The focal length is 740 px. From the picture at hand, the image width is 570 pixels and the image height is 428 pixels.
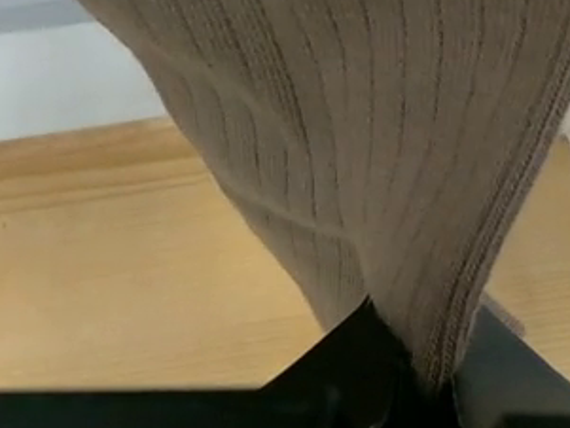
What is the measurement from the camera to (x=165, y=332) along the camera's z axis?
38.7 centimetres

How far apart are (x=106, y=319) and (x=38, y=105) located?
0.486 ft

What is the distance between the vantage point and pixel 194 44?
109mm

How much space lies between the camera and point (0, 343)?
0.399 meters

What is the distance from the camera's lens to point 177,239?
1.335ft

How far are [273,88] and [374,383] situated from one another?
0.048m

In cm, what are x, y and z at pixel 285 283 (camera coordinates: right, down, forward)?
(0.1, 3.5, 38.7)

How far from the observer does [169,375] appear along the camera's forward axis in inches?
14.88

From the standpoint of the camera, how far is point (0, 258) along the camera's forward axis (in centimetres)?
41.8

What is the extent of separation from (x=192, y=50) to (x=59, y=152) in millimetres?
294

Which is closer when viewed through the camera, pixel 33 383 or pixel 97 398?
pixel 97 398

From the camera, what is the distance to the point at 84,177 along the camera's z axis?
40.6cm

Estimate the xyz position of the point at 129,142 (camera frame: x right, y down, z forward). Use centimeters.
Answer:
(-7.5, -3.6, 38.5)

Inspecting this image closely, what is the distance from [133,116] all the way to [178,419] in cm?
43.0

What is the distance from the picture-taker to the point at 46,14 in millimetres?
505

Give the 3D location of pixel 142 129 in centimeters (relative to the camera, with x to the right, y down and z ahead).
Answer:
(-6.9, -4.2, 38.4)

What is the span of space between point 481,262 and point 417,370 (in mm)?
15

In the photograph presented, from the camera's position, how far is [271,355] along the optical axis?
374mm

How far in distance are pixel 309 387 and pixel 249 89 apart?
0.159 feet
